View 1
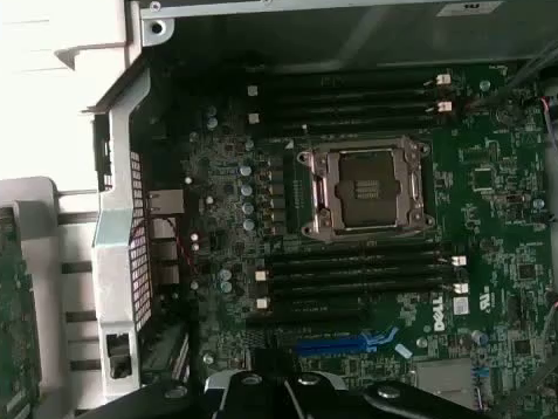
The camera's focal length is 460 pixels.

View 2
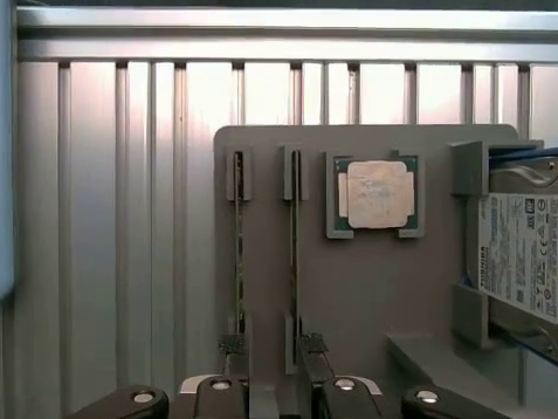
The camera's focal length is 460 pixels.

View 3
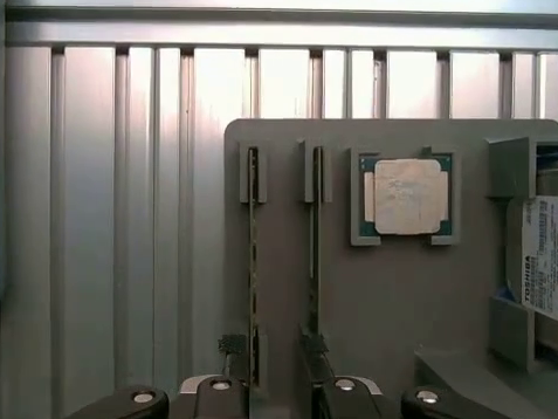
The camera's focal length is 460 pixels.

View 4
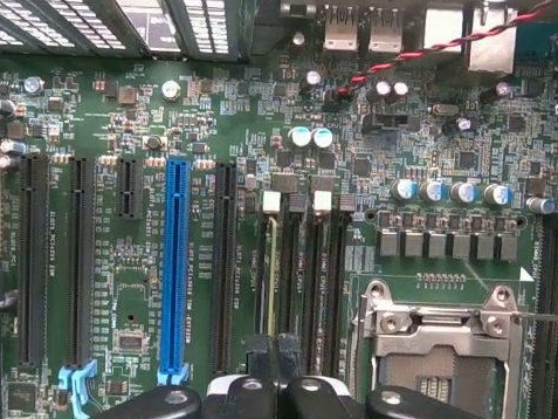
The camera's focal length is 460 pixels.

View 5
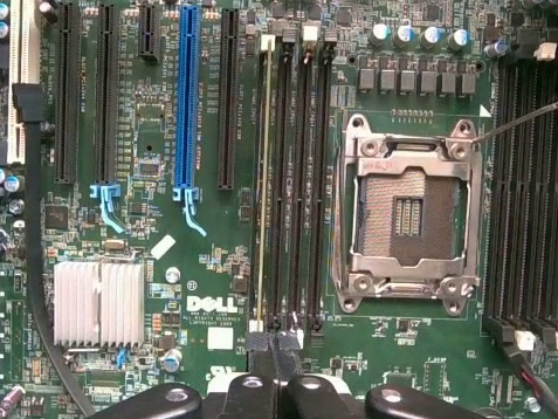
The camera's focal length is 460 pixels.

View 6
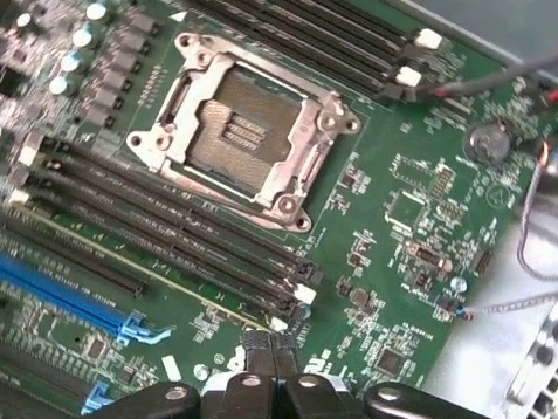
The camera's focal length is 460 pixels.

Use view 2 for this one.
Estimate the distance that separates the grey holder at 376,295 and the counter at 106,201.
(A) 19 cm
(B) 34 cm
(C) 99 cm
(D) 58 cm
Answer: A
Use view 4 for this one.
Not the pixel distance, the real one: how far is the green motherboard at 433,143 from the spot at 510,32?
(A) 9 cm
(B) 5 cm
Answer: B
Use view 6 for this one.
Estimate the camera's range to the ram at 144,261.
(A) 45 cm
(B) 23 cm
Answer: B
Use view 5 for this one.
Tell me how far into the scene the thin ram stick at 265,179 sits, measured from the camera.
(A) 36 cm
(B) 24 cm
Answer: B
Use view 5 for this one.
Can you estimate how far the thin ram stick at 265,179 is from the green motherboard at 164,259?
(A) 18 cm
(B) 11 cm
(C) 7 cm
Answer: C
